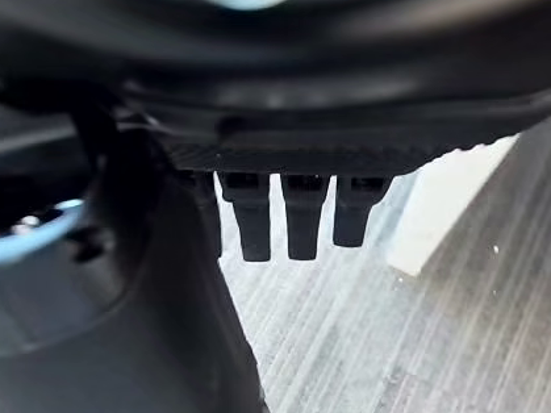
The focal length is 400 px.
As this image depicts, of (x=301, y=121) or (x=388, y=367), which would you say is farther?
(x=388, y=367)

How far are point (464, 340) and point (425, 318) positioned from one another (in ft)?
0.195

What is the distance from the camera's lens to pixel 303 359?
549mm

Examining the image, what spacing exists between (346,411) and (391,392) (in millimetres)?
66

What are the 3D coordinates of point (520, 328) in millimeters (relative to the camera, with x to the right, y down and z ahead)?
(346, 172, 538)

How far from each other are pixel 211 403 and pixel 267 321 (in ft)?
1.694

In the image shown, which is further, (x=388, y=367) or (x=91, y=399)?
(x=388, y=367)

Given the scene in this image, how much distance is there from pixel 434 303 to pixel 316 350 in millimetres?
184

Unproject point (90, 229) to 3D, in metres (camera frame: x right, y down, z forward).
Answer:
(-0.023, 0.003, 0.051)

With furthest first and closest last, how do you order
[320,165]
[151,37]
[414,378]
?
[414,378] → [320,165] → [151,37]

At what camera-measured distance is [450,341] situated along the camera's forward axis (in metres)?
0.540

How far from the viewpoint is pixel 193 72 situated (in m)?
0.056

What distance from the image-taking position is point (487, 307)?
55.1 centimetres

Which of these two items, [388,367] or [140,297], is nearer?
[140,297]

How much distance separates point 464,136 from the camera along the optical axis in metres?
0.066

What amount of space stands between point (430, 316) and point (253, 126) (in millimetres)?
564

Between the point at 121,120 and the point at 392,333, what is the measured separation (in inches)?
22.04

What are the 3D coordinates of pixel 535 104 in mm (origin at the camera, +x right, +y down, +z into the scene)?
(43, -17, 64)

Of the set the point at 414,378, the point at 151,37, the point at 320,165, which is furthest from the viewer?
the point at 414,378

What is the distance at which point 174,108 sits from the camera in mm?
61

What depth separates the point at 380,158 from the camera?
0.078 metres

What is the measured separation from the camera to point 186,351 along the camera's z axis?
2.53 inches

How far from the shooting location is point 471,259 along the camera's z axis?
22.61 inches
